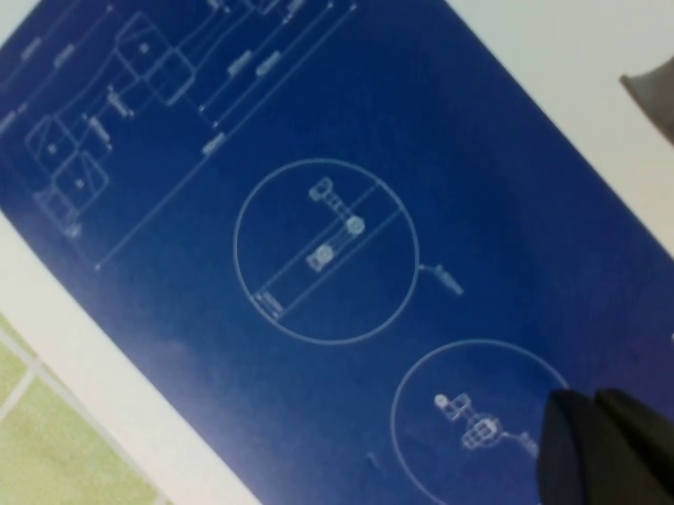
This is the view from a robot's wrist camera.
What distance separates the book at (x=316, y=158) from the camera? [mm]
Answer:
136 mm
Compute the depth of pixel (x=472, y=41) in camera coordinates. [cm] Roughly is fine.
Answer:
13 cm
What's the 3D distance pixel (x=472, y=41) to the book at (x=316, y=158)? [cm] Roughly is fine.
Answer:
4 cm
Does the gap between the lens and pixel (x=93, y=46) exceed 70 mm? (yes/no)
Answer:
Yes
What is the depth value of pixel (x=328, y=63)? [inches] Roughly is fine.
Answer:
5 in
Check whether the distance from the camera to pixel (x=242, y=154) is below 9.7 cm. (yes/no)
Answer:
No
